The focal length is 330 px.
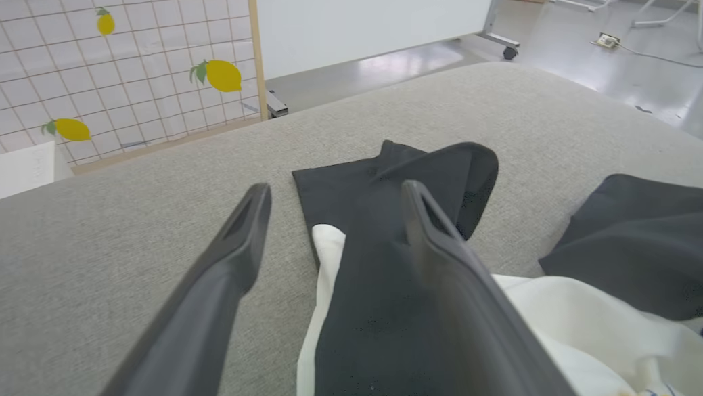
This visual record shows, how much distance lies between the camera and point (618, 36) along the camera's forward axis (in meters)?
1.763

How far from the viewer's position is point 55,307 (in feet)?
0.577

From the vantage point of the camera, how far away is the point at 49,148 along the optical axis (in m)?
0.582

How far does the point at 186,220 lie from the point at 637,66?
1.948 m

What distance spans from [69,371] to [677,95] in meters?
1.843

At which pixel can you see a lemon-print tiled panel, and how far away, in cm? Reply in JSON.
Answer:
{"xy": [28, 59], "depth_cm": 49.5}

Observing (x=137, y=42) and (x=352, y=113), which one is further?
(x=137, y=42)

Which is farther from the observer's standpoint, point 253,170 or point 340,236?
point 253,170

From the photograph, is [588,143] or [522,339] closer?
[522,339]

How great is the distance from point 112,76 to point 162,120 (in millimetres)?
136

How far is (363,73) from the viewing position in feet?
3.973

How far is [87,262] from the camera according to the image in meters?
0.198

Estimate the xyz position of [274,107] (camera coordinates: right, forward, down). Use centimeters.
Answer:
(-20.9, 86.6, -24.5)

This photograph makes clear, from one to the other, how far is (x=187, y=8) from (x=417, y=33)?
87.9 centimetres

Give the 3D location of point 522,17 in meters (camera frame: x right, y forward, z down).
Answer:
(1.003, 1.938, -1.058)

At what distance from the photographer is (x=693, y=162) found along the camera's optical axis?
35.3 centimetres

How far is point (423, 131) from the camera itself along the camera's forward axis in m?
0.345

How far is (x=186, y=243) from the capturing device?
0.703 feet
